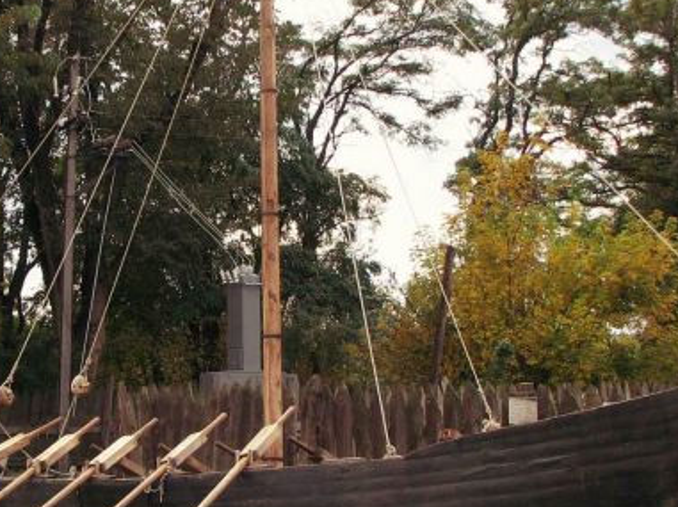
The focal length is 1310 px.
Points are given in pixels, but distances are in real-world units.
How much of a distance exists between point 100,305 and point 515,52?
593 inches

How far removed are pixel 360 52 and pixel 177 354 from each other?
11.0 m

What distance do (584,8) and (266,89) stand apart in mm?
27482

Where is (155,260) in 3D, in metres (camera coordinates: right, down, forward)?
(-4.10, 0.16, 29.19)

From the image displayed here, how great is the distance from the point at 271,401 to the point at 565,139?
24.8m

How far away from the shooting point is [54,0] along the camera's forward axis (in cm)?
2760

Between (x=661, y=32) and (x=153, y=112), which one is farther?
(x=661, y=32)

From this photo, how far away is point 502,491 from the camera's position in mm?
8036

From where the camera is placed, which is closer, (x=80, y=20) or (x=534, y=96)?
(x=80, y=20)

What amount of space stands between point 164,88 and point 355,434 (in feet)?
50.4

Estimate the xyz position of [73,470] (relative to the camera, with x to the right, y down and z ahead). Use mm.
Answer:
(-2153, 1762, 10595)

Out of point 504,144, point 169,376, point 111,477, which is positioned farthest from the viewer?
point 169,376

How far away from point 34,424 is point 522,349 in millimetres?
9079

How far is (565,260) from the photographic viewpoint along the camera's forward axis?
21922 mm

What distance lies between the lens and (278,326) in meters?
9.99

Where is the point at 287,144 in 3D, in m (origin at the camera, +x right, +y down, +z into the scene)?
(-1.23, -2.58, 31.13)

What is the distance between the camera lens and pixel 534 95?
3603 cm

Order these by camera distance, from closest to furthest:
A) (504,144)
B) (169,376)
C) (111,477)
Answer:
(111,477) < (504,144) < (169,376)

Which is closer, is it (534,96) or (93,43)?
(93,43)

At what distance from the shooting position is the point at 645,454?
775cm

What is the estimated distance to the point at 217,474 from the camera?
354 inches

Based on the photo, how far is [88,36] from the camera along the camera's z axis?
90.4 feet

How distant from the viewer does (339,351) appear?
1176 inches
